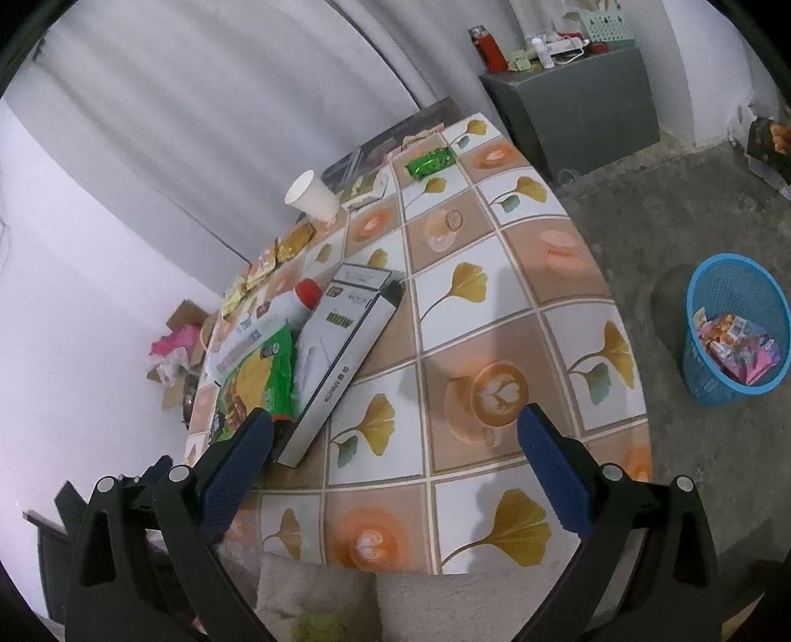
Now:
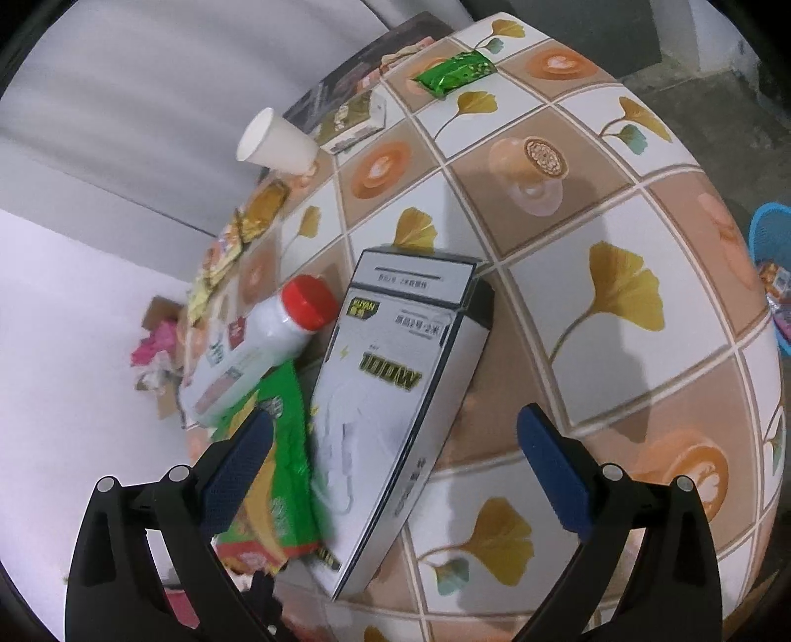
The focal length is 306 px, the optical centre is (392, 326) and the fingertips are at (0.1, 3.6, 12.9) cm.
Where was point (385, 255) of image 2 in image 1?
[352, 267]
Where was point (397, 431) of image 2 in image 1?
[334, 348]
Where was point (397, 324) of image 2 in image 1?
[348, 298]
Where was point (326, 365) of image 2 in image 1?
[309, 320]
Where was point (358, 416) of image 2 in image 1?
[318, 343]
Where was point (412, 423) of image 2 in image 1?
[342, 343]
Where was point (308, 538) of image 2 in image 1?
[284, 410]
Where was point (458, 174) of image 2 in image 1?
[408, 230]
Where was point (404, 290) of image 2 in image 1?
[355, 283]
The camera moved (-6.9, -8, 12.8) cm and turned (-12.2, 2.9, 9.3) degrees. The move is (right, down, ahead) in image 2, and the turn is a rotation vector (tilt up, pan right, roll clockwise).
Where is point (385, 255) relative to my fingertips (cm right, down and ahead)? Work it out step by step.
Match in image 1: (352, 267)
Lens distortion: small
Corrected for the turn = (352, 267) rotated by (12.2, -2.9, -9.3) degrees = (318, 204)
Parallax in x = 318 - 385 = -67 px
Pixels from centre = 318 - 392 = -74 px
Depth = (focal length × move right - pixels from centre × move ahead) / parallax = (306 × (-6.9) - (-74) × 12.8) / (-67) = (-2111.4 - (-947.2)) / (-67) = -1164.2 / (-67) = 17.4 cm
Right of the camera = (x - centre x) × depth / focal length = (385 - 392) × 17.4 / 306 = -0.4 cm
Down from the camera = (y - centre y) × depth / focal length = (255 - 326) × 17.4 / 306 = -4.0 cm
From the fingertips = (right, down, depth) - fingertips = (-0.4, -4.0, 17.4) - (0.1, 3.6, 12.9) = (-0.5, -7.6, 4.5) cm
If I closed now, would that point be between the fingertips? no
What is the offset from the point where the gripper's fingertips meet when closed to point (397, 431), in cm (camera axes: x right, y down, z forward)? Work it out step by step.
Match in image 1: (334, 348)
Lens distortion: small
Corrected for the turn = (334, 348) rotated by (12.2, -2.9, -9.3) degrees = (317, 293)
Parallax in y = 293 - 431 = -138 px
Pixels from centre = 293 - 326 = -33 px
Depth = (focal length × move down - pixels from centre × move ahead) / parallax = (306 × (-8) - (-33) × 12.8) / (-138) = (-2448 - (-422.4)) / (-138) = -2025.6 / (-138) = 14.7 cm
Right of the camera ≈ 0.2 cm
Down from the camera ≈ 5.3 cm
From the fingertips = (right, down, depth) - fingertips = (0.2, 5.3, 14.7) - (0.1, 3.6, 12.9) = (0.1, 1.7, 1.8) cm
If I closed now, would that point be between the fingertips? no
